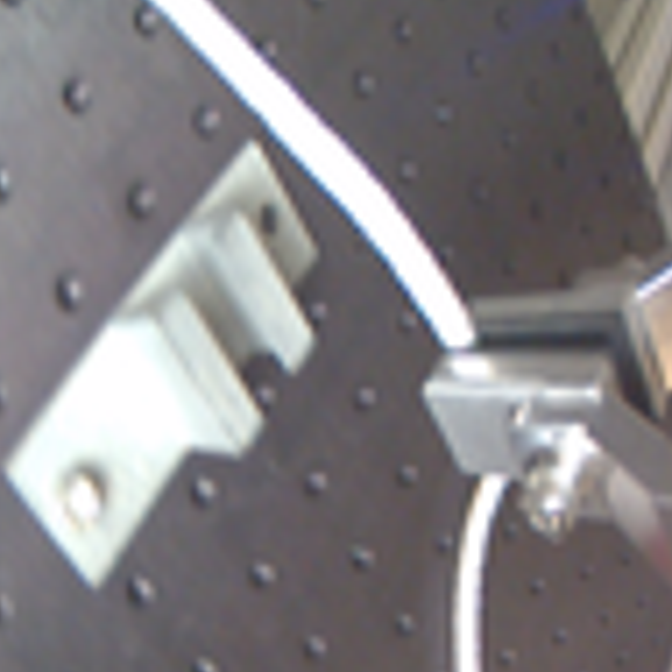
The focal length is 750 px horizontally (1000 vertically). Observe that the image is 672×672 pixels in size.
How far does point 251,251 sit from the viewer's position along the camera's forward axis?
0.162 meters

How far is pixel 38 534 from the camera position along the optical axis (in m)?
0.157

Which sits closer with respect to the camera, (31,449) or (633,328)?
(633,328)

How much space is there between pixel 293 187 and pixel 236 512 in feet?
0.221

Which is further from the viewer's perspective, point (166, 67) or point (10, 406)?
point (166, 67)

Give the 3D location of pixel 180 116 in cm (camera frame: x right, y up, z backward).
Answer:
(-3.9, 4.1, -18.3)

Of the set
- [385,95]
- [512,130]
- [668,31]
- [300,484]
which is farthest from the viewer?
[668,31]

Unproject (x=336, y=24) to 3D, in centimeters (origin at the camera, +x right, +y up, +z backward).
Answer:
(0.0, 6.9, -21.5)

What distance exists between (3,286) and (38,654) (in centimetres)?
6.3

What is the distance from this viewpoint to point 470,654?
0.245 metres

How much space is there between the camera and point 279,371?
0.655 ft

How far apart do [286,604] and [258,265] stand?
0.076 m

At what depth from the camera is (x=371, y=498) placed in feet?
0.718

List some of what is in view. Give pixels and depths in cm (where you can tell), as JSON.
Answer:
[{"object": "grey clip", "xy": [166, 364], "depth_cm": 15.8}, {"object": "cable", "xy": [336, 166]}]

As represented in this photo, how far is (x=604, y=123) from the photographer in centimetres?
30.9

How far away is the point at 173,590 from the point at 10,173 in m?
0.084

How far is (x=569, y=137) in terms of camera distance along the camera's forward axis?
0.953ft

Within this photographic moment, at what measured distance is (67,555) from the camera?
161 millimetres
